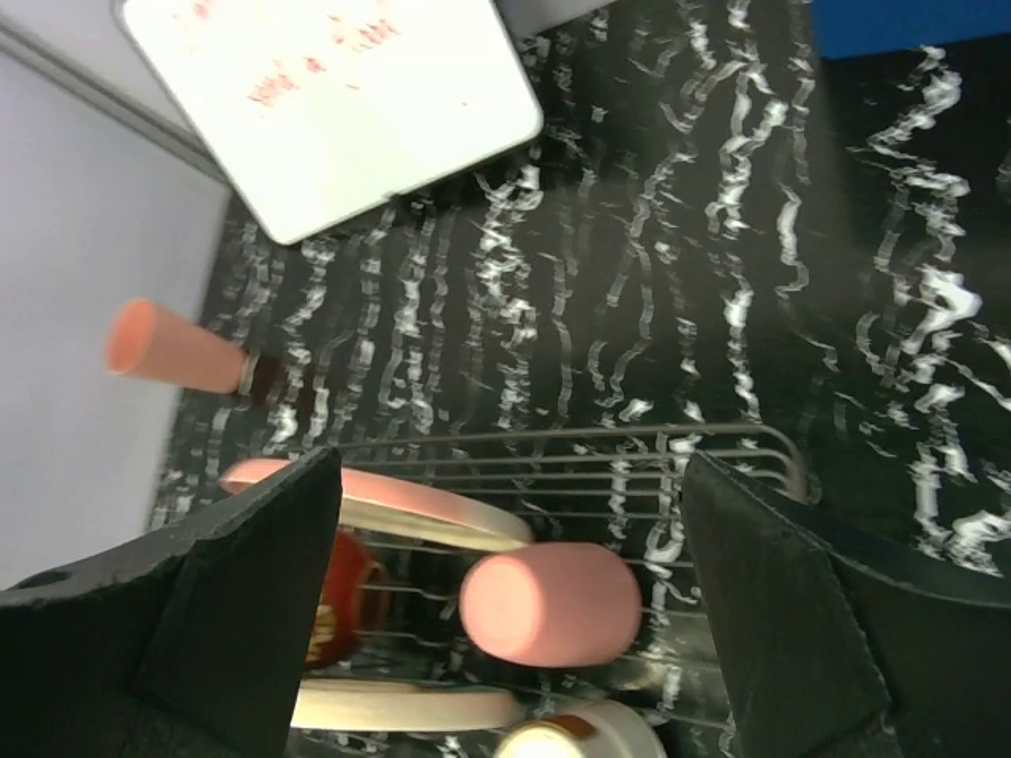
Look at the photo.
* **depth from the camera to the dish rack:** 47 centimeters
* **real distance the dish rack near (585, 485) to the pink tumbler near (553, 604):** 15 centimeters
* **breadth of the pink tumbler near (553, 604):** 7 centimeters
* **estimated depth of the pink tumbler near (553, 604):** 32 centimeters
